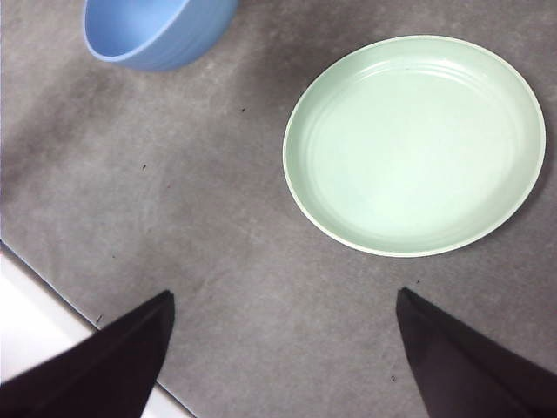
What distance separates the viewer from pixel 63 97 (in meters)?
0.502

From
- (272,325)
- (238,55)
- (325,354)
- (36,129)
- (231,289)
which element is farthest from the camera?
(36,129)

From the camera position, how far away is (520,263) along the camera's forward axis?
0.929 feet

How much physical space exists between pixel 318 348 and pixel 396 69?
0.255 metres

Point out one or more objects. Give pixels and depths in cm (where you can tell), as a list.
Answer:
- empty plate [416, 144]: 33.5 cm
- bowl [157, 31]

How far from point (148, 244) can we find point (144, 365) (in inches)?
11.78

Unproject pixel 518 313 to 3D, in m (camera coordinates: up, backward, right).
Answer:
(-0.073, -0.272, 0.160)

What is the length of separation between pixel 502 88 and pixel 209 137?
27.1cm

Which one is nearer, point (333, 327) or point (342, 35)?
point (333, 327)

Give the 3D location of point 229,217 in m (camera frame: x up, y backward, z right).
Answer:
(-0.009, -0.368, -0.053)

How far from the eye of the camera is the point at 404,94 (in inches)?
13.93

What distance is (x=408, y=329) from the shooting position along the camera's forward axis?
112 millimetres

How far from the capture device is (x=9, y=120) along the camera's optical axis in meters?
0.520

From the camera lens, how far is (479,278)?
28.7 cm

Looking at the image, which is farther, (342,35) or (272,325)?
(342,35)

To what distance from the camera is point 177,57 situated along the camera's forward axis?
289 millimetres

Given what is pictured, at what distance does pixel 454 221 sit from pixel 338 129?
13.0 cm

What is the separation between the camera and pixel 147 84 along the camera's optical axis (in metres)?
0.465
